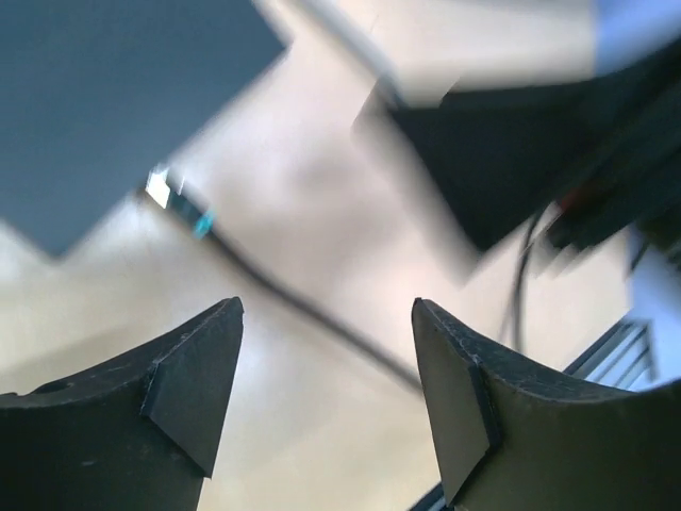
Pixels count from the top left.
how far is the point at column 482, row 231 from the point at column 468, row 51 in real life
about 270 millimeters
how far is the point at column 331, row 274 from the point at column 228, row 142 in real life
about 97 millimeters
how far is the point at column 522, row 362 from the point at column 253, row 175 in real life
about 178 millimeters
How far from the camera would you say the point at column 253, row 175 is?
about 227 millimeters
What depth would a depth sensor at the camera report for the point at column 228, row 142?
about 218 millimeters
